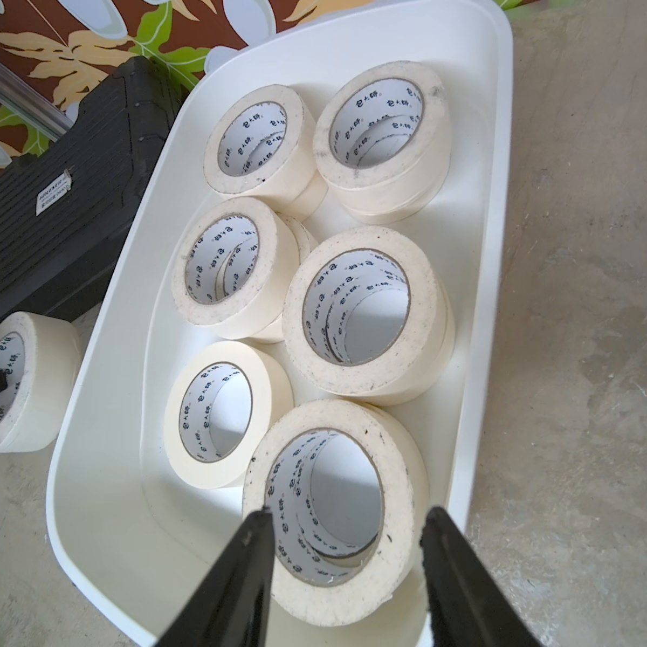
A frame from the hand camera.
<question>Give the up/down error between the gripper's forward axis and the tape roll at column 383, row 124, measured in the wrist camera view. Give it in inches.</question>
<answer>3.6 up</answer>
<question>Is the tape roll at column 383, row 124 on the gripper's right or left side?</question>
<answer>right</answer>
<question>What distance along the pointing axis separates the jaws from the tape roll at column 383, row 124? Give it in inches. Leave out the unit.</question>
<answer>13.4</answer>
